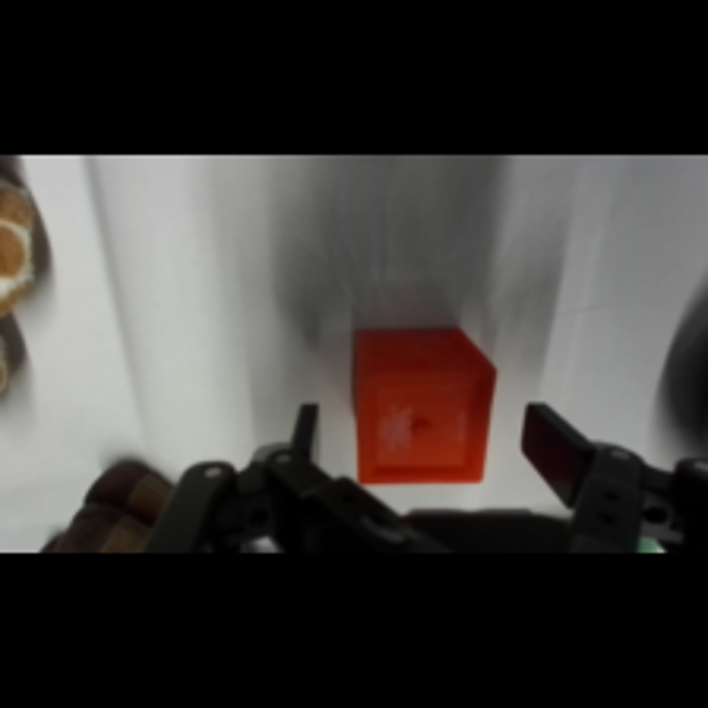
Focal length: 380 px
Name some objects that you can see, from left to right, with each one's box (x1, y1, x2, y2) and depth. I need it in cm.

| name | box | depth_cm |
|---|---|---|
| brown and white object | [0, 180, 35, 316] | 16.5 |
| red cube | [354, 329, 496, 484] | 15.3 |
| black round object | [661, 288, 708, 452] | 20.5 |

